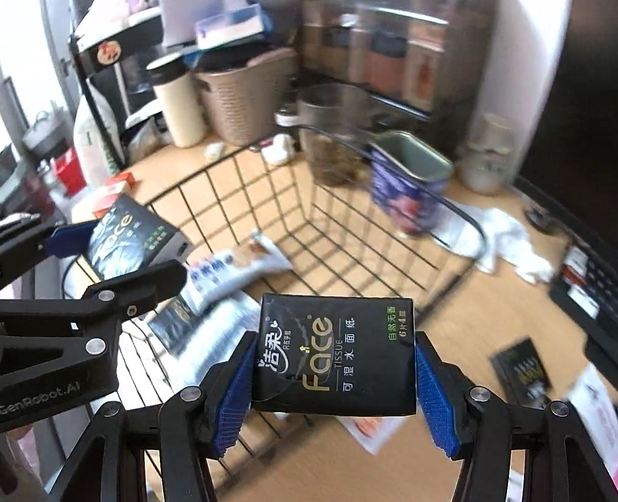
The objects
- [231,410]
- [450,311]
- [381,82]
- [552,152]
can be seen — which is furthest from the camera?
[381,82]

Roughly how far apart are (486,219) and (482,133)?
0.120 m

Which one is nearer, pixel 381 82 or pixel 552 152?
pixel 552 152

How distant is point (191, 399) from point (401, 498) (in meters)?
0.192

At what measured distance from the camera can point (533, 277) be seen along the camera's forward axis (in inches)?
10.02

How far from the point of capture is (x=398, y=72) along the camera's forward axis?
26.4 centimetres

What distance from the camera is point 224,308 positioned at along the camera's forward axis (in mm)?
239

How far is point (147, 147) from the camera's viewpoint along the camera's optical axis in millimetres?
490

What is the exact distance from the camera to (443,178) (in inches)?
9.59

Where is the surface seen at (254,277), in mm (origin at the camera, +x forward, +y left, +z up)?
(262, 50, -24)

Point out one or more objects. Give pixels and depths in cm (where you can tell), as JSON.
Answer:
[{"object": "white packet", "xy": [597, 404]}, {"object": "loose black pack", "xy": [522, 371], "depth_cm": 18.3}]

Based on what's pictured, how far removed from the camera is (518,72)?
0.806ft

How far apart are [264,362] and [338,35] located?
0.366 m

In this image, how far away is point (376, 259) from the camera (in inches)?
11.45

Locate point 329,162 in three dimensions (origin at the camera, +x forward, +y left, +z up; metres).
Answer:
(0.336, -0.024, 0.107)

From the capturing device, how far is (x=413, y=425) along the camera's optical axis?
18.4 centimetres

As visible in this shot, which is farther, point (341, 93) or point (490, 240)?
point (341, 93)

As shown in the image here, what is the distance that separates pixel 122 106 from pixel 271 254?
0.936 m
